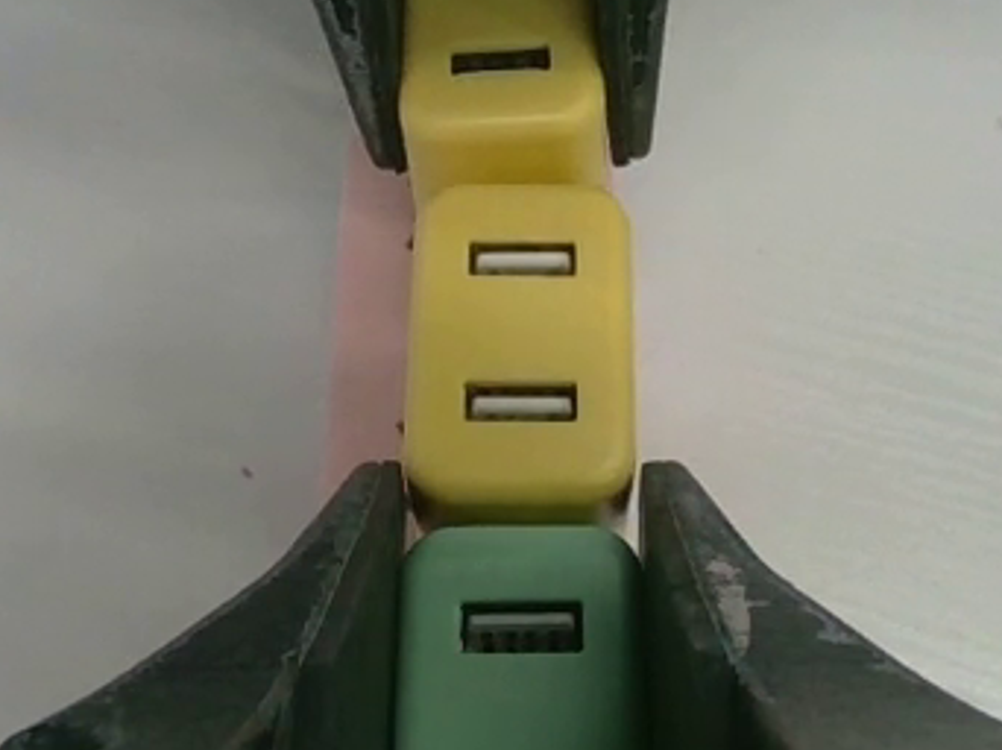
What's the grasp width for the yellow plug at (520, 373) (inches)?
approximately 1.0in
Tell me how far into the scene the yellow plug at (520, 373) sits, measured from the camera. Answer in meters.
approximately 0.141m
